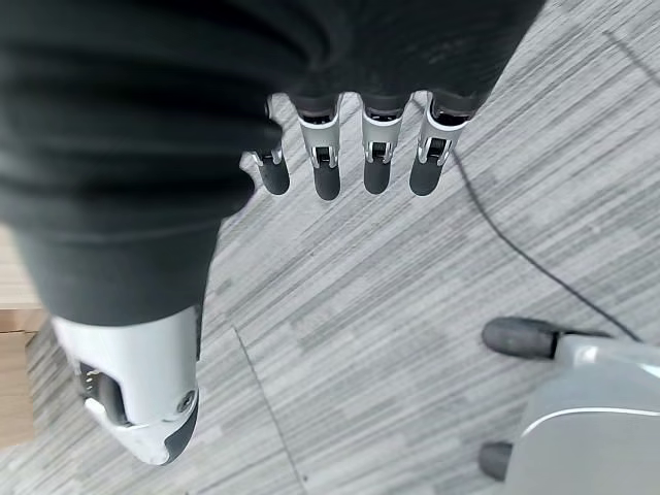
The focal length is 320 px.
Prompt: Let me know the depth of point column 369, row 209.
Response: The distance from the camera to point column 369, row 209 comes out to 69.4 cm.

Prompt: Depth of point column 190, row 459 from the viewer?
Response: In this image, the depth of point column 190, row 459 is roughly 87.3 cm.

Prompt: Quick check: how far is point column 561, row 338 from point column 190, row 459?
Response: Straight-line distance, point column 561, row 338 to point column 190, row 459: 89.7 cm.

